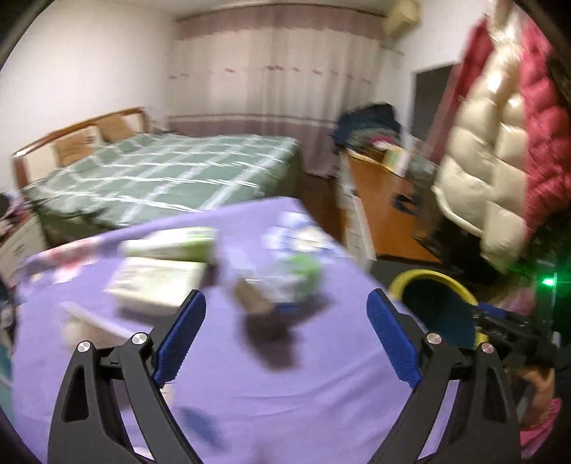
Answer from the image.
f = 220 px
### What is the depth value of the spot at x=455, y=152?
Approximately 39.5 centimetres.

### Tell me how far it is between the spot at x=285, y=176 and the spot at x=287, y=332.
Approximately 131.9 centimetres.

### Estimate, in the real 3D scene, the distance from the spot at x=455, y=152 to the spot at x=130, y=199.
Approximately 122.2 centimetres.

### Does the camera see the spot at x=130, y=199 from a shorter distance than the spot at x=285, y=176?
Yes.

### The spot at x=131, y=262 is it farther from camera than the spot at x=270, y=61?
No.

